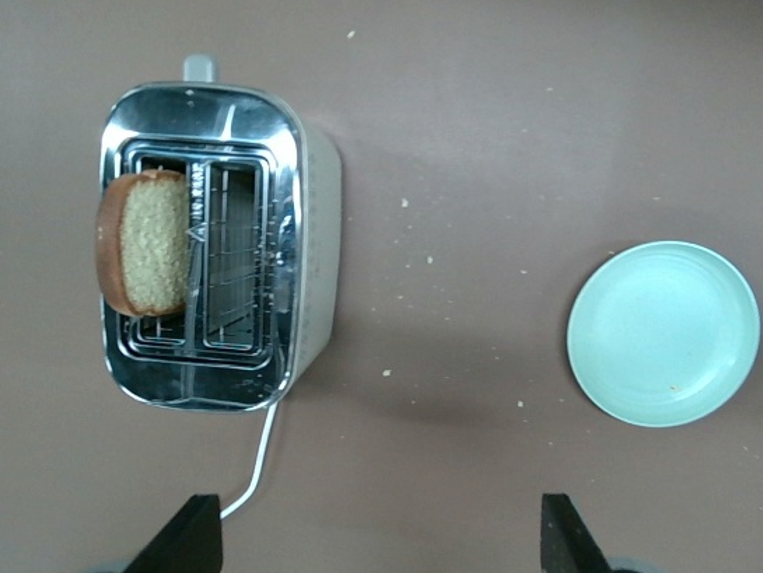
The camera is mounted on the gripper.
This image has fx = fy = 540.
[request] Would the pale green plate seen at column 662, row 332 sit on the left once the photo is rotated through 180 degrees?
[reply] yes
[request] Does the right half of the photo contain more or less of the pale green plate seen at column 662, row 332 than the left half?
[reply] more
